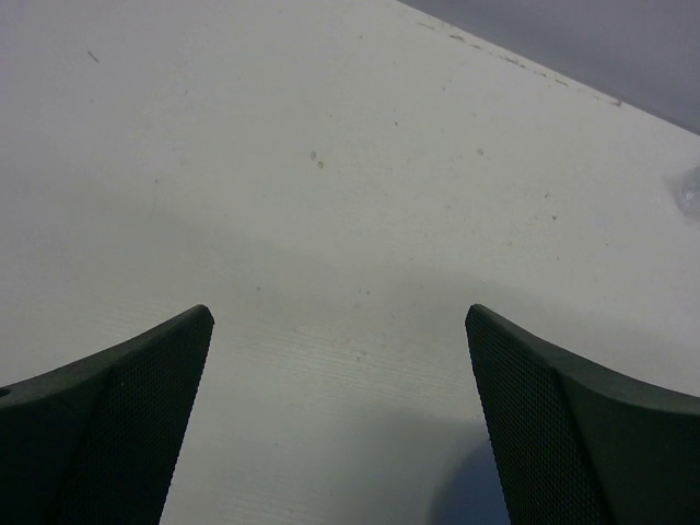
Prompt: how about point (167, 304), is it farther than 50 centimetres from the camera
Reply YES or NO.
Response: NO

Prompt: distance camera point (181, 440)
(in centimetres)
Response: approx. 12.9 centimetres

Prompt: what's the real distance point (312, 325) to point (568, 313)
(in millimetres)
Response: approx. 265 millimetres

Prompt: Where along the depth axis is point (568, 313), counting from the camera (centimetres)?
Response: approx. 43.4 centimetres

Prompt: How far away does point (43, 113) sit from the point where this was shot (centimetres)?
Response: approx. 34.5 centimetres

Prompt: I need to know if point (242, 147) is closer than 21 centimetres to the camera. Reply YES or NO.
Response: NO

